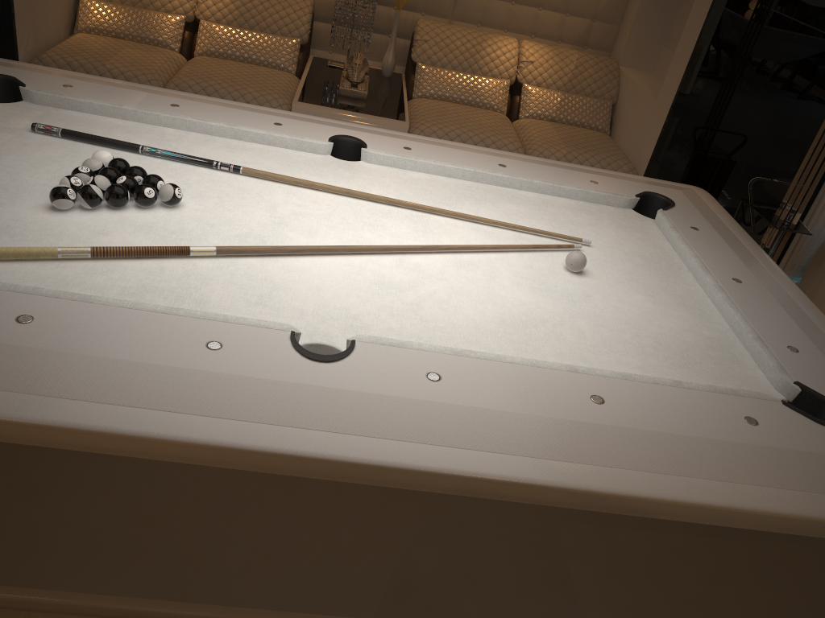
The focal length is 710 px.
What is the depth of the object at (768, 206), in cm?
356.3
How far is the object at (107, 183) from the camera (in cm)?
178.8
